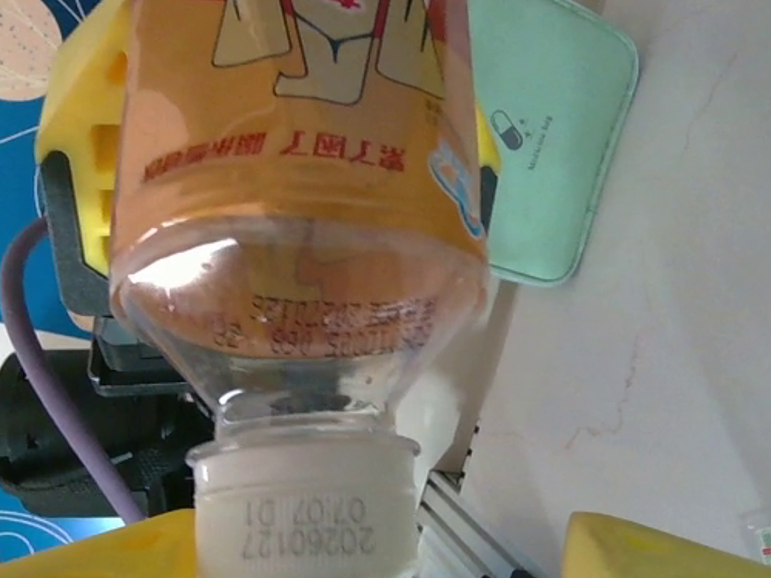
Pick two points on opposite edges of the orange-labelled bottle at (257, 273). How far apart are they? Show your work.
True span ≈ 4.9 cm
Edge pixels: (111, 273), (486, 273)
Span in the image = 486 − 111 = 375 px
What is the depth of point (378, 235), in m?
0.073
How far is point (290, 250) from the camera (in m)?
0.071
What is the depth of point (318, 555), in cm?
7.0
